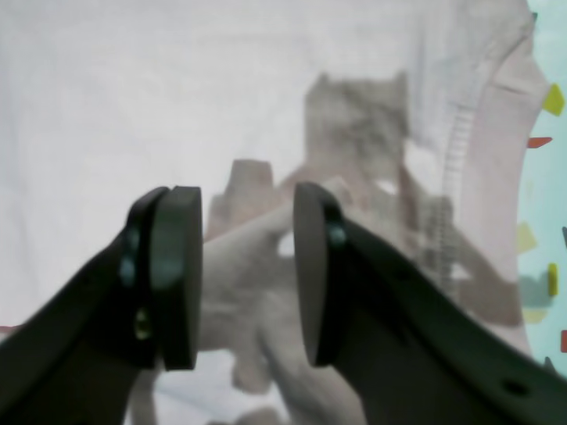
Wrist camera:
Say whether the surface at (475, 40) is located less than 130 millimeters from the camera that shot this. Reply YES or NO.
NO.
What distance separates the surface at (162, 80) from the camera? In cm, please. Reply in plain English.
The surface at (162, 80) lies at roughly 20.1 centimeters from the camera.
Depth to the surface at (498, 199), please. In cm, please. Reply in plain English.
Seen from the camera, the surface at (498, 199) lies at a depth of 20.2 centimeters.
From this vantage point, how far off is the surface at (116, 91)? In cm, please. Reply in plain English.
The surface at (116, 91) sits 19.9 centimeters from the camera.
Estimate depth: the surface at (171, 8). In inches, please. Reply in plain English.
From where the picture was taken, the surface at (171, 8) is about 8.0 inches away.
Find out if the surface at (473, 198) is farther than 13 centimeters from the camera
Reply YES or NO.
YES.
